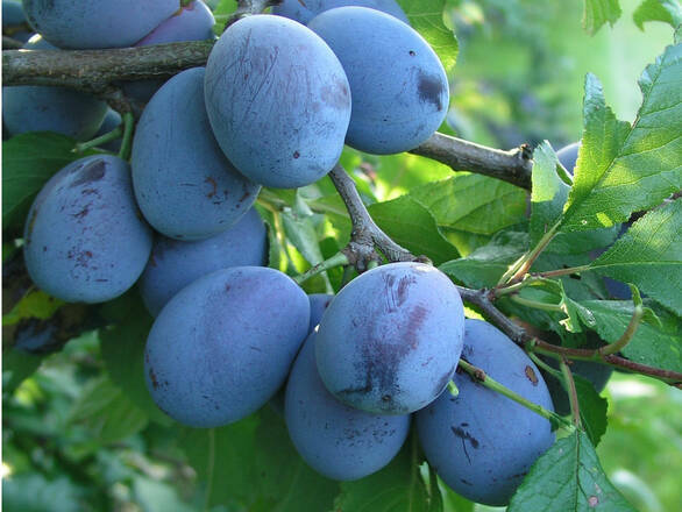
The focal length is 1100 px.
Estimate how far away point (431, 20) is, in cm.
34.1
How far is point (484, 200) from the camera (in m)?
0.35
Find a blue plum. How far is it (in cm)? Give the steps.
Position in the image: (487, 420)
Endpoints: (473, 499), (501, 332)
Size in the image = sqrt((501 - 473)^2 + (499 - 332)^2) = 169 px
Actual size ≈ 4.2 cm
Distance from the camera = focal length * actual size / size in the image = 1100 * 4.2 / 169 = 27.3 cm
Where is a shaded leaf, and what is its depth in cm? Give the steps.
Position in the image: (649, 256)
Endpoints: (641, 290), (662, 206)
Size in the image = sqrt((662 - 641)^2 + (290 - 206)^2) = 87 px
Actual size ≈ 2.2 cm
Distance from the camera = focal length * actual size / size in the image = 1100 * 2.2 / 87 = 27.8 cm
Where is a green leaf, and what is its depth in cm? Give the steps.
Position in the image: (629, 151)
Endpoints: (589, 228), (680, 44)
Size in the image = sqrt((680 - 589)^2 + (228 - 44)^2) = 205 px
Actual size ≈ 5.3 cm
Distance from the camera = focal length * actual size / size in the image = 1100 * 5.3 / 205 = 28.4 cm
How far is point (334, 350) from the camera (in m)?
0.25
